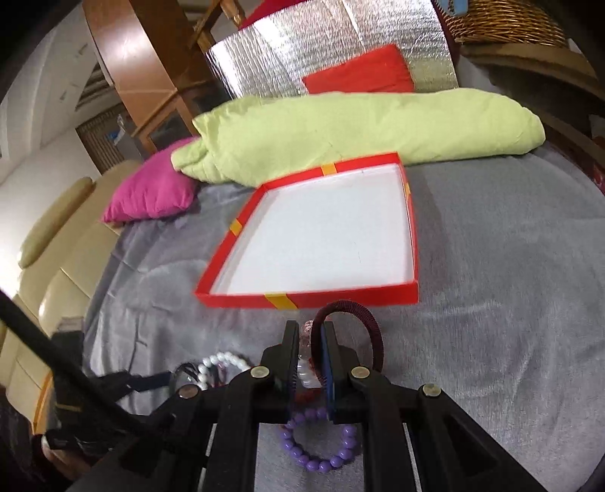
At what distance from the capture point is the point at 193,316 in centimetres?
29.6

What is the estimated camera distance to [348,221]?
0.292 m

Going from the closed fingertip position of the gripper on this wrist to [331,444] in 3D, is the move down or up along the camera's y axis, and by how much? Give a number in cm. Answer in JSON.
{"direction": "down", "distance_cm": 9.6}

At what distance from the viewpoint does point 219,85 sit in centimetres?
81.3

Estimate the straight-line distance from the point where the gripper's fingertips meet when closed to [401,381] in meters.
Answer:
0.087

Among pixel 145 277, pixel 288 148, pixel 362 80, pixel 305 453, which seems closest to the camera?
pixel 305 453

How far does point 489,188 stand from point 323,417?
345 millimetres

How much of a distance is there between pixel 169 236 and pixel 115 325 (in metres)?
0.305

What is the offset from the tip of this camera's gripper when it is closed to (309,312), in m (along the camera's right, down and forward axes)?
(0.001, 0.008, 0.097)

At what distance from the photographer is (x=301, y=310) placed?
0.760 ft

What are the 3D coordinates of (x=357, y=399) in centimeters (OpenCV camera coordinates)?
(1.7, 4.5, 6.9)

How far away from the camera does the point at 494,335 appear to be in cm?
13.4

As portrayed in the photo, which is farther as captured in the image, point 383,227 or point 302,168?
point 302,168

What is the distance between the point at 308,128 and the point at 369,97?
0.139m

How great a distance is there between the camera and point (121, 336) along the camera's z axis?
0.357m

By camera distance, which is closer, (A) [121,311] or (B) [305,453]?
(B) [305,453]

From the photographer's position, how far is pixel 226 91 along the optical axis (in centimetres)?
83.7

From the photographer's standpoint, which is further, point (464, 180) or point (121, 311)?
point (121, 311)

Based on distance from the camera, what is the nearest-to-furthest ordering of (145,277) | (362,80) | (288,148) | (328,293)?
(328,293), (288,148), (145,277), (362,80)

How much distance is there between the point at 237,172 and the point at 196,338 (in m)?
0.365

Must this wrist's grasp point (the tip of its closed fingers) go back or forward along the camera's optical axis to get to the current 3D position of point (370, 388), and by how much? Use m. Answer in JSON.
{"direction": "back", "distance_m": 0.060}

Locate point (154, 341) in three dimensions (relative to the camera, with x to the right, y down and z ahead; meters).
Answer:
(-0.236, 0.115, 0.293)

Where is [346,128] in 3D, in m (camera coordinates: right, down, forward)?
(0.072, -0.250, 0.363)

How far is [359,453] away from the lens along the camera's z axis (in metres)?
0.124

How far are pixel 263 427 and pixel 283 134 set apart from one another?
1.524 feet

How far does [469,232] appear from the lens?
210mm

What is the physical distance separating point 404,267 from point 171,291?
0.375m
